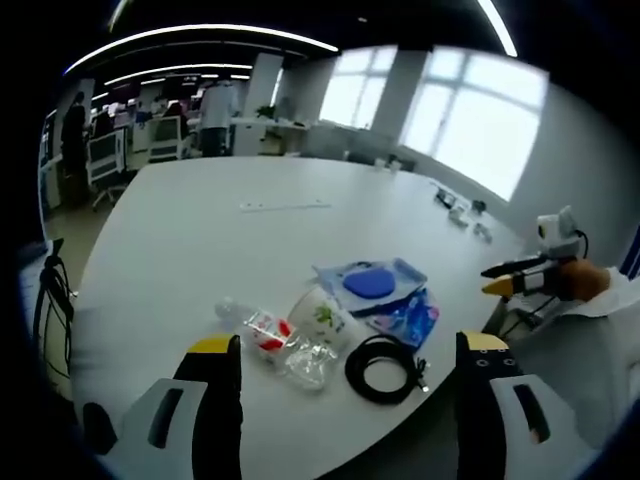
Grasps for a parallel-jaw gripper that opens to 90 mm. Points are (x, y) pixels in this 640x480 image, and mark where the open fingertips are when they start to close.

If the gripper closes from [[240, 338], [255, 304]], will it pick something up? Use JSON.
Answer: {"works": false, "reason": "misses"}

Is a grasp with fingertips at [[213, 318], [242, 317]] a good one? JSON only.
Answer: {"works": true}

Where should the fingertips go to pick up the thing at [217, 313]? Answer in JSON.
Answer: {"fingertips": [[211, 318], [245, 312]]}

